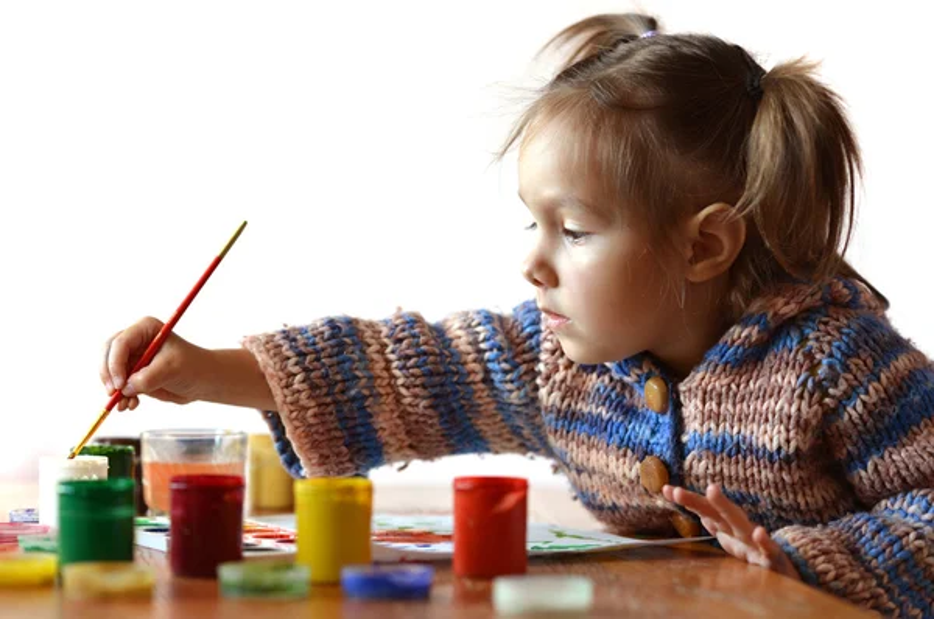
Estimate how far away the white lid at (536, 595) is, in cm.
108.0
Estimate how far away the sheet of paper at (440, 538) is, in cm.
134.7
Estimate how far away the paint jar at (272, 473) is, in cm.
165.8
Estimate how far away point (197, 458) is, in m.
1.457
